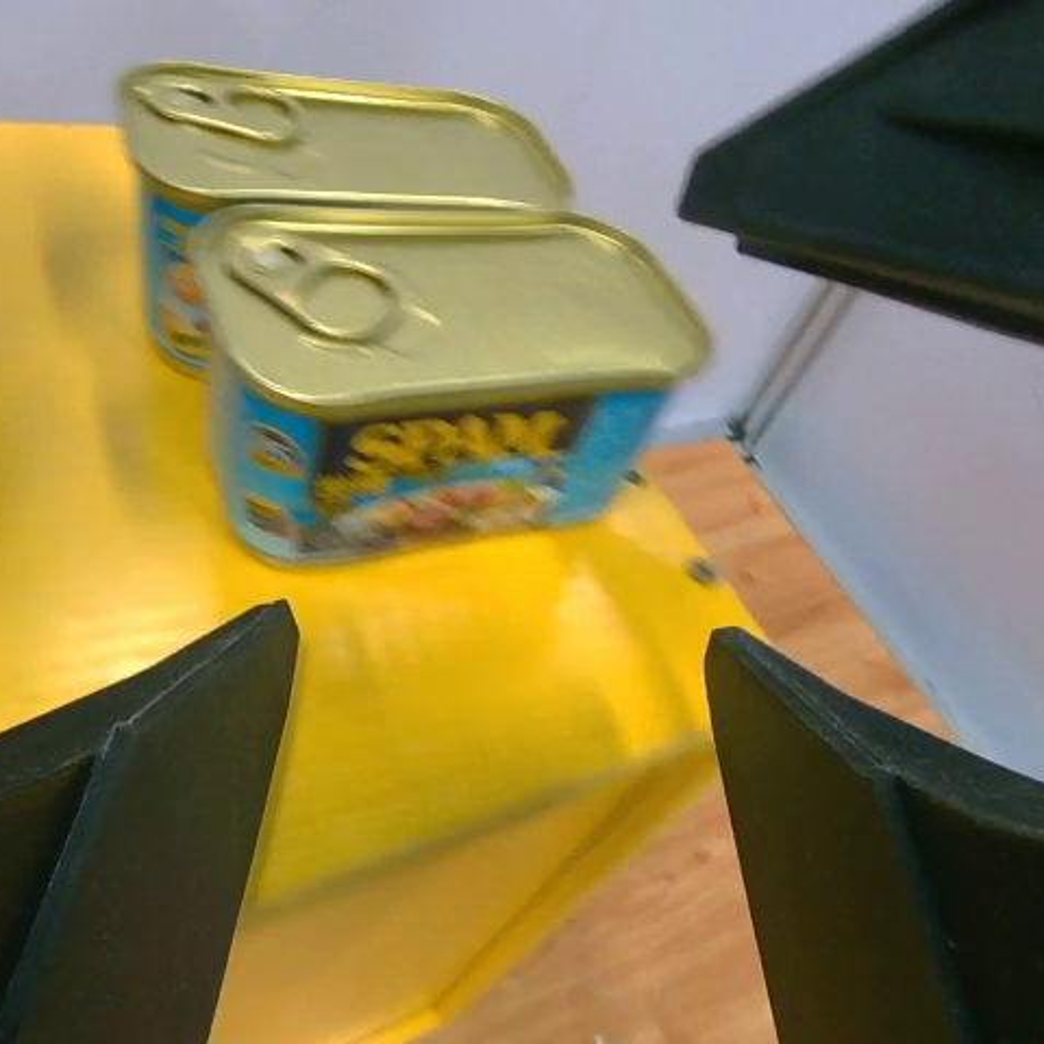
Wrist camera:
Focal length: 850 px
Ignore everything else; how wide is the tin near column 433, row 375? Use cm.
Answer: 9.6 centimetres
